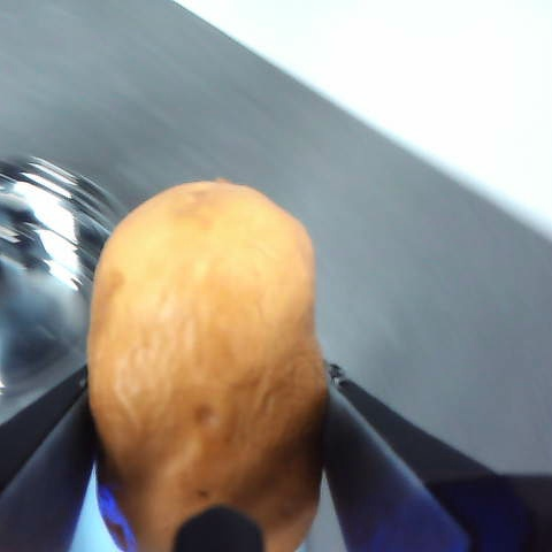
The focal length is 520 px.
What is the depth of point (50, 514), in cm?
9.4
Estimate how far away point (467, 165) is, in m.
0.693
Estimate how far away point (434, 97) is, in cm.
65.9
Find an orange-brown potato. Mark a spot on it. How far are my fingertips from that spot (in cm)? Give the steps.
Where the fingertips would meet: pixel (209, 374), depth ≈ 13.4 cm
Orange-brown potato: pixel (207, 384), depth ≈ 9.1 cm
Ahead = object depth − fingertip depth = 9.1 − 13.4 = -4.3 cm
Right of the fingertips ≈ 0.0 cm
Down from the fingertips ≈ -0.7 cm
Total distance = √(ahead² + right² + down²) = √((-4.3)² + 0.0² + (-0.7)²) = 4.4 cm
